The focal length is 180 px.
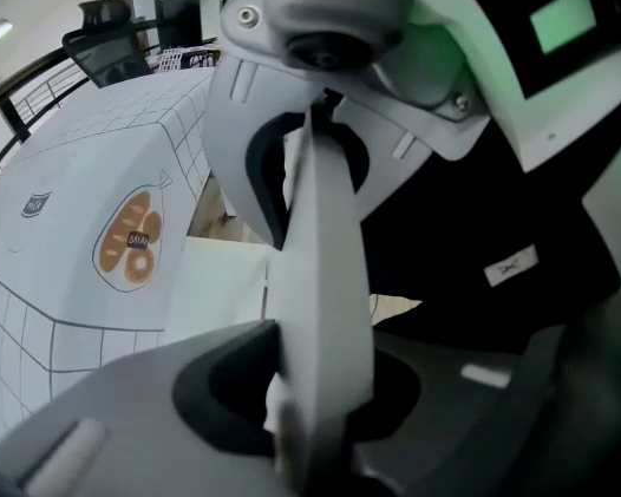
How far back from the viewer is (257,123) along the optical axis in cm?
5.3

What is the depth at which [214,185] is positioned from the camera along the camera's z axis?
3.167 feet

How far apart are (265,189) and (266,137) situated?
25 mm

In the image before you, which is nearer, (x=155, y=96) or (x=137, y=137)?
(x=137, y=137)

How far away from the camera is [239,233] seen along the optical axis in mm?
906

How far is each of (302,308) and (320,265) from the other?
0.02 meters

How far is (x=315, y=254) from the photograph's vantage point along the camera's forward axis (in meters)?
0.07

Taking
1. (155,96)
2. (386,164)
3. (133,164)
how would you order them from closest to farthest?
(386,164)
(133,164)
(155,96)

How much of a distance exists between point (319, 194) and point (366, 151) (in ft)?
0.09

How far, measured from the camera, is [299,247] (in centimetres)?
9.5

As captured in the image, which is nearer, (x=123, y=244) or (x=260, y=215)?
(x=260, y=215)

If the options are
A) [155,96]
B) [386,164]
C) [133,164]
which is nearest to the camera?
[386,164]

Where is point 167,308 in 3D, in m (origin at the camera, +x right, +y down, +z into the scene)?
(-0.253, 0.116, 0.256)

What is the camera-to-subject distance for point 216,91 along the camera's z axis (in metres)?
0.04

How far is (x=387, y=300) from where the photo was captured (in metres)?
0.96

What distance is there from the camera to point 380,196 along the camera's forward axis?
85 mm

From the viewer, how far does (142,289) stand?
7.40 inches

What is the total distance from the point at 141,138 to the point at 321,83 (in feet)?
0.93

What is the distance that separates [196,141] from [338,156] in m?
0.37

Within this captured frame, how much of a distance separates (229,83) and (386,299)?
1078 mm

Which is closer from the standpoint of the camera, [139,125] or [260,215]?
[260,215]

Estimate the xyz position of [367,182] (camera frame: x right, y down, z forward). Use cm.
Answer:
(2.7, -3.0, 7.8)

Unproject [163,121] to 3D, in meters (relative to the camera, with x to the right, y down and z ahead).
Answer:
(-0.228, -0.198, 0.182)
